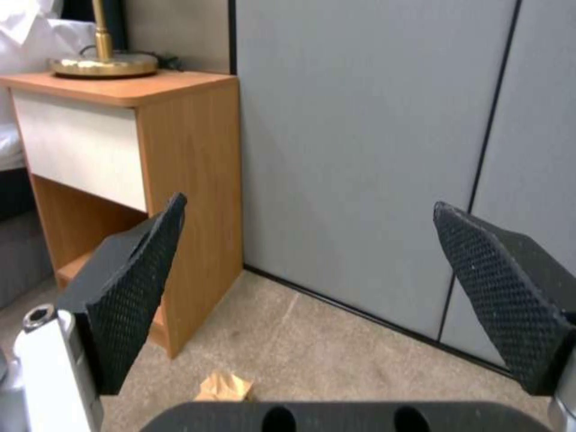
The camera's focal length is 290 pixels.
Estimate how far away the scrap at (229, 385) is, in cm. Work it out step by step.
Physical span: about 9.9 cm
Opposite edges: (199, 385), (253, 386)
Span in the image = sqrt((253 - 199)^2 + (386 - 385)^2) = 54 px
Depth = focal length * physical span / span in the image = 290 * 9.9 / 54 = 53.2 cm
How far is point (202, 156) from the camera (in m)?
0.654
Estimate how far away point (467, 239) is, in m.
0.097
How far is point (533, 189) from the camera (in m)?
0.532
